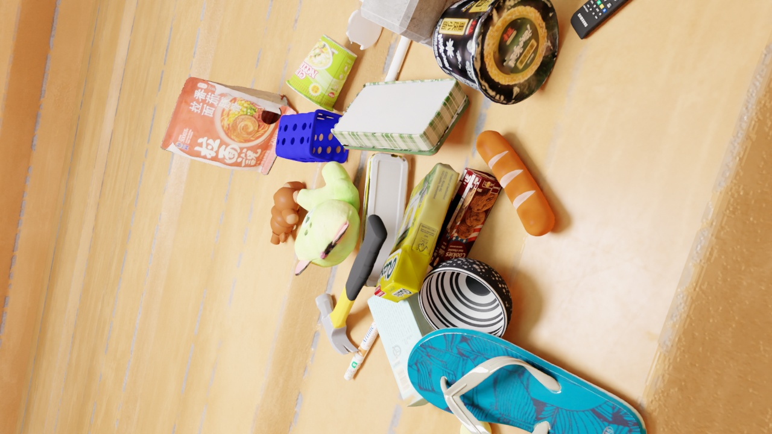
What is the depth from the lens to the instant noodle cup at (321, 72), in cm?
98.6
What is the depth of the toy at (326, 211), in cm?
89.4
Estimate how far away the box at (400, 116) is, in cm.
83.5
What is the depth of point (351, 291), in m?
0.817
